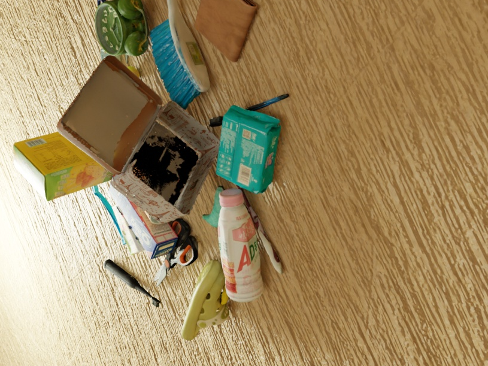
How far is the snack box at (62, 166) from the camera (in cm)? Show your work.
Edges: (14, 144), (111, 177)
Real size parallel to the image plane ≈ 22.9 cm
Size in pixels = √((111 − 14)² + (177 − 144)²) = 102 px
Focal length ≈ 550 px
Depth = focal length × real size / size in pixels = 550 × 22.9 / 102 = 123.5 cm
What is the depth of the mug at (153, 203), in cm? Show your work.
Edges: (142, 188), (165, 223)
Real size parallel to the image plane ≈ 8.8 cm
Size in pixels = √((165 − 142)² + (223 − 188)²) = 42 px
Depth = focal length × real size / size in pixels = 550 × 8.8 / 42 = 115.2 cm
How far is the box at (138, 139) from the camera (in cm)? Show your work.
Edges: (78, 92), (200, 190)
Real size parallel to the image plane ≈ 26.5 cm
Size in pixels = √((200 − 78)² + (190 − 92)²) = 156 px
Depth = focal length × real size / size in pixels = 550 × 26.5 / 156 = 93.4 cm
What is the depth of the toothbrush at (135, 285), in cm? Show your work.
Edges: (105, 261), (159, 303)
Real size parallel to the image plane ≈ 16.8 cm
Size in pixels = √((159 − 105)² + (303 − 261)²) = 68 px
Depth = focal length × real size / size in pixels = 550 × 16.8 / 68 = 135.9 cm
